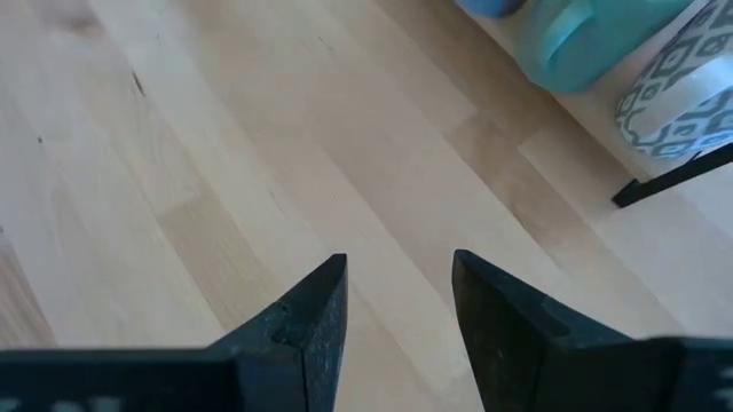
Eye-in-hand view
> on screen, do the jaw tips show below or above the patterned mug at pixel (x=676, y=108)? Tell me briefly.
The jaw tips appear below the patterned mug at pixel (x=676, y=108) in the photo.
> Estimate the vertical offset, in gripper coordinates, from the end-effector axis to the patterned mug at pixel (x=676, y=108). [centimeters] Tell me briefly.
You'd move 3.5cm up.
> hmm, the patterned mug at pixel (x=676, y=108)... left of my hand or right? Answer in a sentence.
Aligning the TCP with the patterned mug at pixel (x=676, y=108) requires a shift to the right.
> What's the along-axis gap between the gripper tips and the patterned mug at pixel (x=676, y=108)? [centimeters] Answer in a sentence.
The approach depth from the fingertips to the patterned mug at pixel (x=676, y=108) is about 12.5cm.
